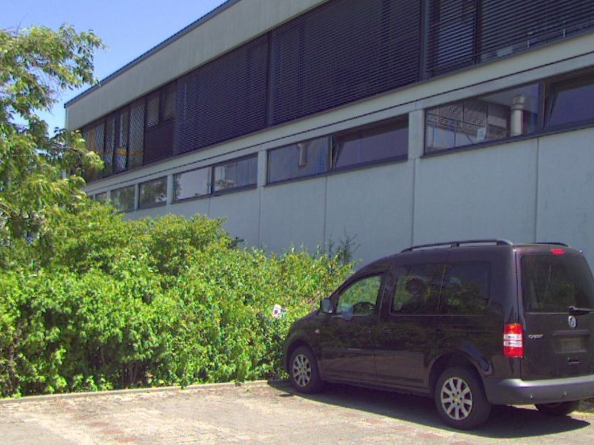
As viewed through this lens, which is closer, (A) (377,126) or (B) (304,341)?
(B) (304,341)

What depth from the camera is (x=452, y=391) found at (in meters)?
7.14

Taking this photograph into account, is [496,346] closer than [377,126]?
Yes

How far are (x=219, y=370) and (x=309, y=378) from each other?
1.40 meters

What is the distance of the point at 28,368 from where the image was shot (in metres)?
8.25

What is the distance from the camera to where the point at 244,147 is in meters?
19.9

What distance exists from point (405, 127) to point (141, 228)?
7024 millimetres

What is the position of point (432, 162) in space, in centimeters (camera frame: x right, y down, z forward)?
(264, -111, 1410)

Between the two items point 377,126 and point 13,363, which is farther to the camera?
point 377,126

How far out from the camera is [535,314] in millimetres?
6812

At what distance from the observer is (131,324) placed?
8797mm

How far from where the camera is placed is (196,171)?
24.5 meters

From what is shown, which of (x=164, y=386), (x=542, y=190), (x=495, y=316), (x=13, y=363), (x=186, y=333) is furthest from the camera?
(x=542, y=190)

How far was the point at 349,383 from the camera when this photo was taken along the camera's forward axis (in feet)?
31.5

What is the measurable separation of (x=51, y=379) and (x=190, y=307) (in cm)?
227

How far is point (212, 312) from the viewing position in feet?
32.9

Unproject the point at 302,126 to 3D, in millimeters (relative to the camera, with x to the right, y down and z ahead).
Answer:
(101, -2286, 17678)

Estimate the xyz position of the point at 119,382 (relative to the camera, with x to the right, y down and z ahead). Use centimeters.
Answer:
(-240, 207, 925)

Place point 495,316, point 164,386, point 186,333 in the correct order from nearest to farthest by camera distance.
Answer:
point 495,316 < point 164,386 < point 186,333

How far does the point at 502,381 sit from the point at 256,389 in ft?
11.1

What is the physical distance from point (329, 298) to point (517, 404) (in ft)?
8.25

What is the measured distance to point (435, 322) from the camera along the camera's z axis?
7.33 metres

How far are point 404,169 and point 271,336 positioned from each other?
5714 millimetres
